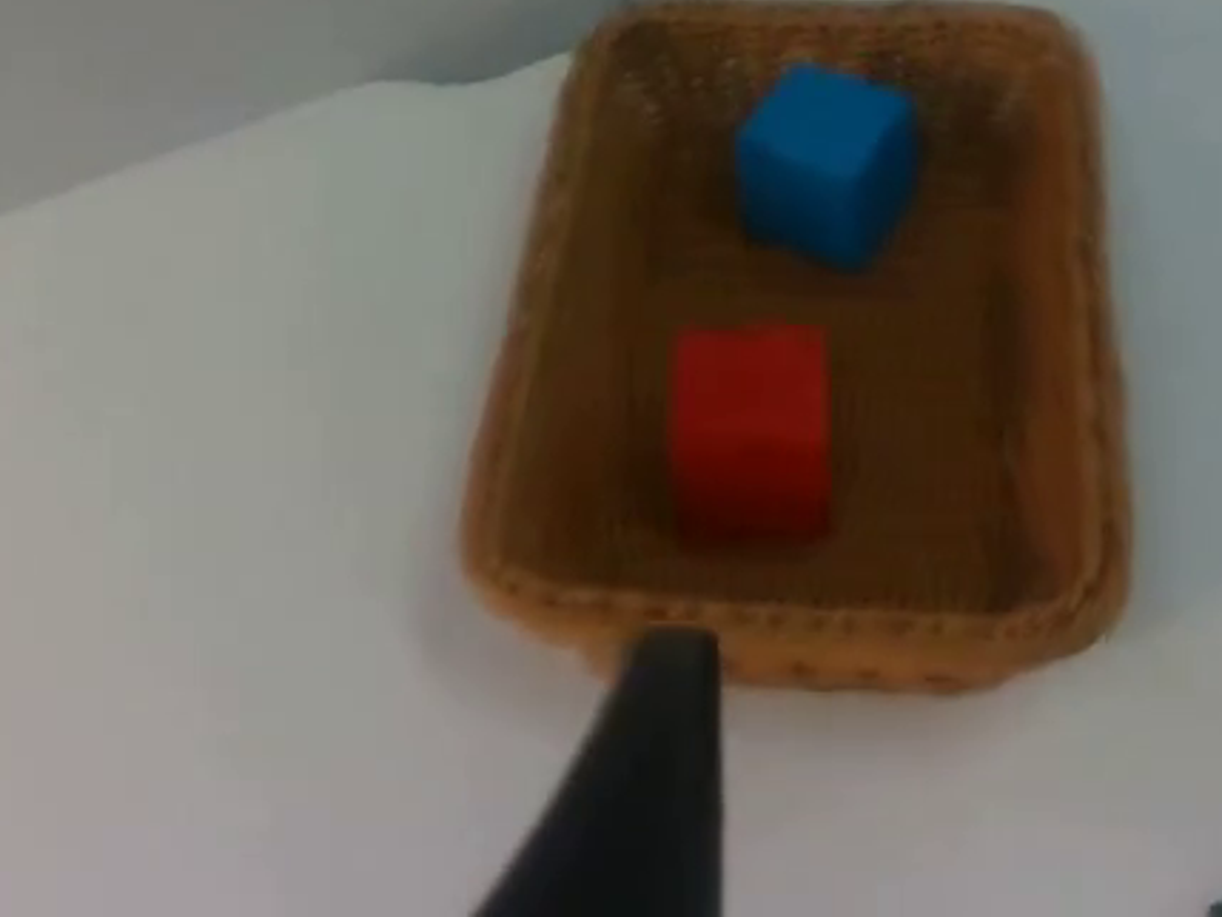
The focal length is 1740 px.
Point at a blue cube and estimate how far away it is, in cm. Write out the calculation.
Location: (830, 149)
Edge pixels: (796, 248), (853, 77)
Size in the image = √((853 − 796)² + (248 − 77)²) = 180 px
Physical size ≈ 6.7 cm
Depth = focal length × physical size / size in the image = 1740 × 6.7 / 180 = 64.8 cm
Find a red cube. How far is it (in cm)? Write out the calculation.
Location: (747, 388)
Edge pixels: (749, 328), (749, 536)
Size in the image = 536 − 328 = 208 px
Physical size ≈ 6.7 cm
Depth = focal length × physical size / size in the image = 1740 × 6.7 / 208 = 56.0 cm
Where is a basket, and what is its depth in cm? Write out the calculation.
Location: (975, 559)
Edge pixels: (504, 341), (1114, 349)
Size in the image = √((1114 − 504)² + (349 − 341)²) = 610 px
Physical size ≈ 19.4 cm
Depth = focal length × physical size / size in the image = 1740 × 19.4 / 610 = 55.3 cm
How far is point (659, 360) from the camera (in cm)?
63.1
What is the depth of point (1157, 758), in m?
0.520
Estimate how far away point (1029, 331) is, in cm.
59.7
